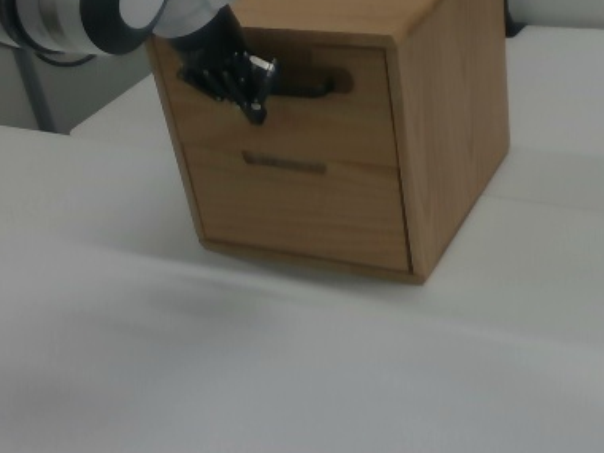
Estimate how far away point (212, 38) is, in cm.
97.6
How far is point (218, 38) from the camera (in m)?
0.980
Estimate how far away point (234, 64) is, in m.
1.024
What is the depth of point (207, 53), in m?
0.985
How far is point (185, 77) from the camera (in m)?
1.076
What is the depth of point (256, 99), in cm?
106.7
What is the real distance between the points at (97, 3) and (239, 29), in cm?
21.5
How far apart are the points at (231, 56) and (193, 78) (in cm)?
8.1
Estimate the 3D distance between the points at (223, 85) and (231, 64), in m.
0.041
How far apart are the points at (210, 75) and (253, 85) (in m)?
0.057
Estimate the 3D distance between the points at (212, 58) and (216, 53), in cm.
0.7
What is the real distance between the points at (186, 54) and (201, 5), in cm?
6.8
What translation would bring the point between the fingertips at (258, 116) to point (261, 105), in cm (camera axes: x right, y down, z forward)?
0.6, -1.0, -2.3
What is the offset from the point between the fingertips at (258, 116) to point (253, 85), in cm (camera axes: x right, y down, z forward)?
-0.1, -3.0, -4.5
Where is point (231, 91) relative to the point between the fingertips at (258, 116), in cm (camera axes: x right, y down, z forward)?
-2.5, -2.2, -5.1
